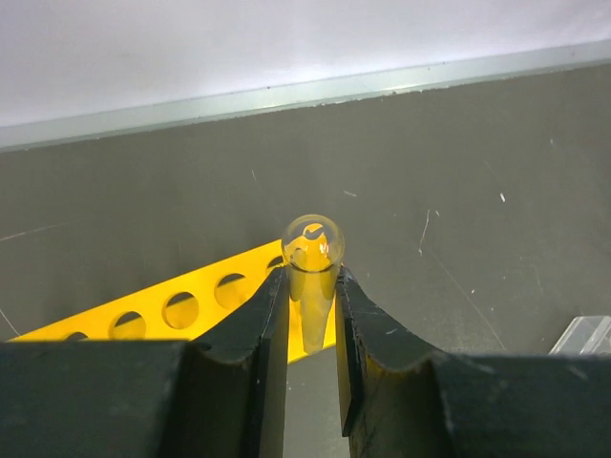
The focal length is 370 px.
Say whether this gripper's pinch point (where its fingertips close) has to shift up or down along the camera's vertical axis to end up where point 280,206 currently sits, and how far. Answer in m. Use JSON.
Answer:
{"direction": "up", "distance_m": 0.039}

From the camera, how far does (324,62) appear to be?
0.351m

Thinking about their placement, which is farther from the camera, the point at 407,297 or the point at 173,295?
the point at 407,297

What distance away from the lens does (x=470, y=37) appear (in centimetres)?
35.3

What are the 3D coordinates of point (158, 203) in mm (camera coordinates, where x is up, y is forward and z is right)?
(23, 325, -132)

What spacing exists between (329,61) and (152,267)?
24.6 cm

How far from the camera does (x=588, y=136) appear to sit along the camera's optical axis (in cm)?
34.6

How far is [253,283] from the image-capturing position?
0.218 metres

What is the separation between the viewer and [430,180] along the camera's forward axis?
333 millimetres

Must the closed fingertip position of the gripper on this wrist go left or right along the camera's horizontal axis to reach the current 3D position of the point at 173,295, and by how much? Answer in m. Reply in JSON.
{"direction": "left", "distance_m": 0.081}

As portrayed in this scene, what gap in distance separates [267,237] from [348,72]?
7.17 inches

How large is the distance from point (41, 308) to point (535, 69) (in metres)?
0.503

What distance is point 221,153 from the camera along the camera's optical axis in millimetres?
338

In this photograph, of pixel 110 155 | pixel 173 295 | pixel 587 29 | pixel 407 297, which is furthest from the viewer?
pixel 587 29

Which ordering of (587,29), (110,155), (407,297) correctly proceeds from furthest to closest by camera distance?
1. (587,29)
2. (110,155)
3. (407,297)

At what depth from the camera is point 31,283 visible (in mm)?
306

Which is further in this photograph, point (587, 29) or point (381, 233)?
point (587, 29)

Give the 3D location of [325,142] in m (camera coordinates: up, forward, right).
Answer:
(0.080, 0.341, 0.013)

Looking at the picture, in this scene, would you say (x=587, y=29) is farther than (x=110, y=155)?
Yes

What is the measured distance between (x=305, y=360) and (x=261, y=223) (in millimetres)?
118

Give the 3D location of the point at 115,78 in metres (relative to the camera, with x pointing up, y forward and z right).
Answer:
(0.131, 0.322, -0.170)

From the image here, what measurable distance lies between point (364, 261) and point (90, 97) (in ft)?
0.950

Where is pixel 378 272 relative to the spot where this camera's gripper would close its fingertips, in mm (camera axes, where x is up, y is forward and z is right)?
(-17, 163, 56)

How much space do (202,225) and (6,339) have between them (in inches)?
7.00

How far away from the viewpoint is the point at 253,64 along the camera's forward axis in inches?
13.24

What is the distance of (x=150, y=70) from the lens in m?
0.320

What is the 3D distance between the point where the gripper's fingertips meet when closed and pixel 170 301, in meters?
0.113
